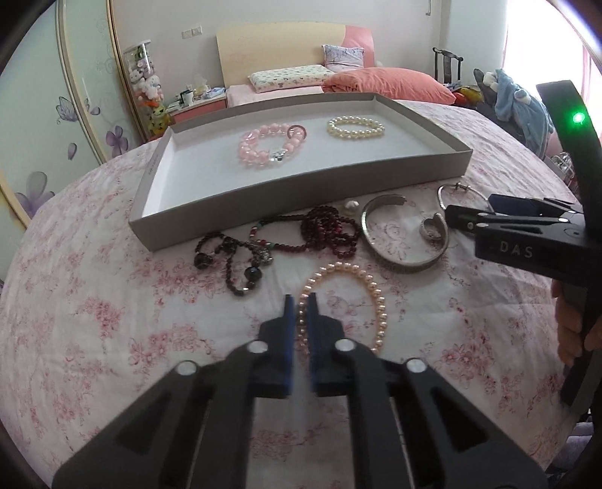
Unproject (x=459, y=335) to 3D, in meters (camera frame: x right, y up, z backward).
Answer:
(0.097, -0.055, -0.108)

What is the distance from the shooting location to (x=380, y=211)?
0.174 metres

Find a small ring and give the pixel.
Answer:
(431, 228)

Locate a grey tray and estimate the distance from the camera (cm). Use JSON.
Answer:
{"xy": [301, 196], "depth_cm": 16.6}

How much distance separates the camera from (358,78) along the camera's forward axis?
935 mm

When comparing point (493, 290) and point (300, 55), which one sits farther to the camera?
point (300, 55)

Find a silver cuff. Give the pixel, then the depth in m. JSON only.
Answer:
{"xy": [405, 237], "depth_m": 0.158}

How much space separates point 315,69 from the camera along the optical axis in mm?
1504

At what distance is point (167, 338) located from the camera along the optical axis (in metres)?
0.117

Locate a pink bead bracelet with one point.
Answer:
(269,147)

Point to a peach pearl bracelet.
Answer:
[350, 301]

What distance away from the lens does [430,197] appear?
0.186 meters

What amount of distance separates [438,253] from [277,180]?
0.120 metres

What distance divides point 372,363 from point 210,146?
292 millimetres

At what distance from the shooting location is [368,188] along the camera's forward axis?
180 millimetres

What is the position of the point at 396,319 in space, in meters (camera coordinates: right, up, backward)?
(0.055, -0.043, -0.120)

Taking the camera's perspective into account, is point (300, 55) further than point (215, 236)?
Yes

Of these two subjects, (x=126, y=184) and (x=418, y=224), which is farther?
(x=126, y=184)

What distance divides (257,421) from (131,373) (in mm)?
86

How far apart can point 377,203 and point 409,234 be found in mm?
35

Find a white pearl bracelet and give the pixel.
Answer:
[356, 128]

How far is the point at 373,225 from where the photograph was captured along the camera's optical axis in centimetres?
16.6

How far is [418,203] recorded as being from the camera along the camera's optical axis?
0.180 metres
